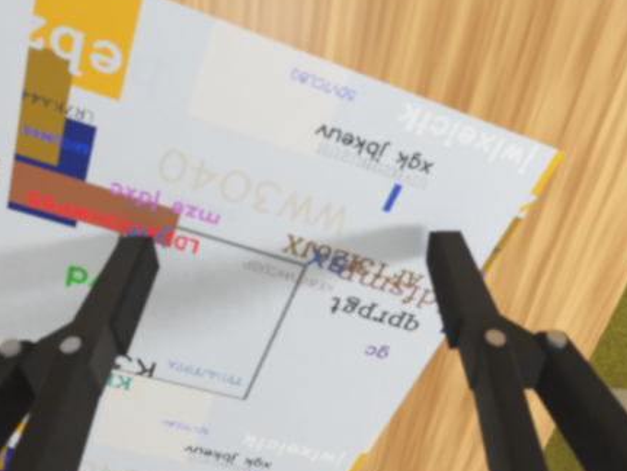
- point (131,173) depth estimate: 6.4 inches.
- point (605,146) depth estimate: 6.3 inches.
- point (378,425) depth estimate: 9.0 inches.
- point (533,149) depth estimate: 6.3 inches.
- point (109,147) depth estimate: 6.2 inches.
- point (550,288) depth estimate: 7.5 inches.
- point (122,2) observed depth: 5.3 inches.
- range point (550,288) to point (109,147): 6.3 inches.
